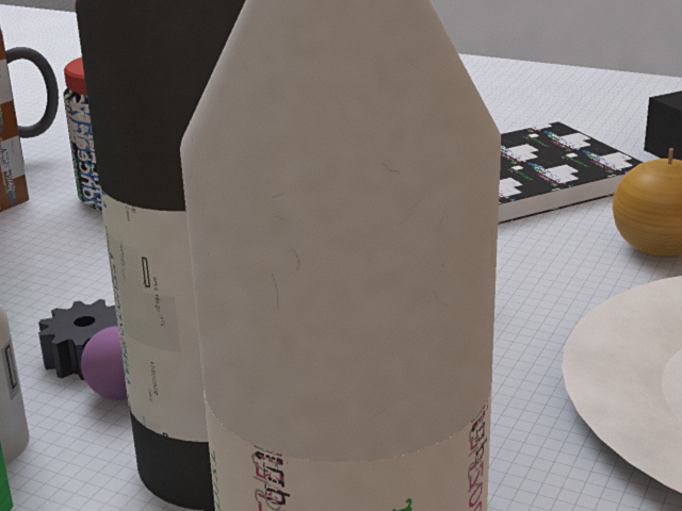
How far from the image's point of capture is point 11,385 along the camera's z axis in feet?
1.81

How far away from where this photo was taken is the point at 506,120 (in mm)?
993

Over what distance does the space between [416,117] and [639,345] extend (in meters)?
0.40

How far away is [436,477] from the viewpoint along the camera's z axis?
0.32 meters

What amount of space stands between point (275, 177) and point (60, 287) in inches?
19.34

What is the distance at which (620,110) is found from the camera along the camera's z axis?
100.9 centimetres

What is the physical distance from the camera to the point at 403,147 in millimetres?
271

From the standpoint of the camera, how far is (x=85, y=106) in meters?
0.80

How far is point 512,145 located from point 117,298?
1.548ft

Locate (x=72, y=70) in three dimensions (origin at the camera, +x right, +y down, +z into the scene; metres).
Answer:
(-0.193, -0.133, 0.802)

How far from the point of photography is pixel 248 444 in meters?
0.31

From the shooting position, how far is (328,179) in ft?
0.88

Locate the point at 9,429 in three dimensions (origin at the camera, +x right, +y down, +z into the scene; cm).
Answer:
(-16.6, 8.7, 55.7)

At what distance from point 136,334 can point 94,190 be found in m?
0.35

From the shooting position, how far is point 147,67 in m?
0.43

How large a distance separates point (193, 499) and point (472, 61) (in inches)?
29.04

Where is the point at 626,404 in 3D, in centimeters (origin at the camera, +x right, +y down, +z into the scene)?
(14.7, 7.7, 57.6)

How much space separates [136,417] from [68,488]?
0.06 meters
